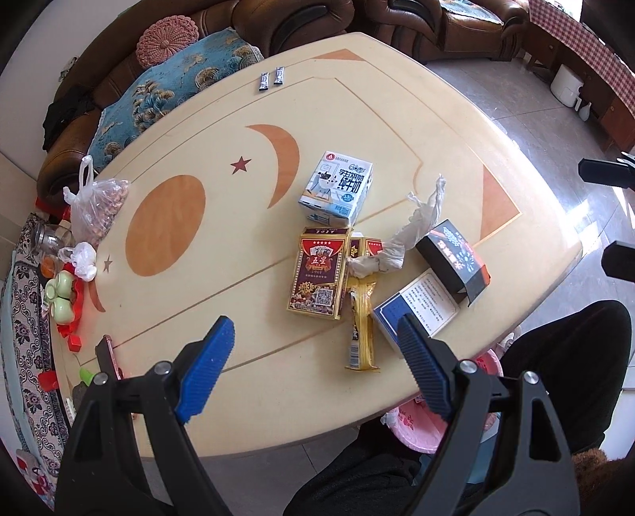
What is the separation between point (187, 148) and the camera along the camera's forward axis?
16.58 inches

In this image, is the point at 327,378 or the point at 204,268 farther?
the point at 204,268

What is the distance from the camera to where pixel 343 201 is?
10.52 inches

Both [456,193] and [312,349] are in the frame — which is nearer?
[312,349]

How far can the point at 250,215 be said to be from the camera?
0.335 meters

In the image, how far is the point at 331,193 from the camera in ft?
0.900

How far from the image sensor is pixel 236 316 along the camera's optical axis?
0.961 ft

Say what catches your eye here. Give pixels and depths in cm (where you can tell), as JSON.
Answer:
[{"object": "crumpled tissue", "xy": [401, 242], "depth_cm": 24.3}, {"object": "blue-and-white box", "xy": [417, 312]}, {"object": "black box", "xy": [455, 258], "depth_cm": 22.9}, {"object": "cream table", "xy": [238, 302], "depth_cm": 29.8}, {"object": "white milk carton", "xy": [337, 185], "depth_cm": 27.6}, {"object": "red-brown card box", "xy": [320, 276], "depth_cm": 26.0}]

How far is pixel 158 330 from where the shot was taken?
306 millimetres

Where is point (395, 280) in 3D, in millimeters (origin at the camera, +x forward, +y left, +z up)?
(273, -91, -29)

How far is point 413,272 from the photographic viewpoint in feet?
0.894

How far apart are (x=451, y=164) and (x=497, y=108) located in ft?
3.818

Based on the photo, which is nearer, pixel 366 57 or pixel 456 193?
pixel 456 193

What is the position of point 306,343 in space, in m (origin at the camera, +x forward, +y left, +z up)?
(0.268, 0.012, -0.102)

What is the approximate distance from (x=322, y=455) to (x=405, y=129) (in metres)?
0.888

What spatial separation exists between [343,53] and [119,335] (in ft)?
2.570

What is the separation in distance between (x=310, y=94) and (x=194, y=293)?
41.4 cm

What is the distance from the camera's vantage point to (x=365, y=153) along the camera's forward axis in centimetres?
33.6
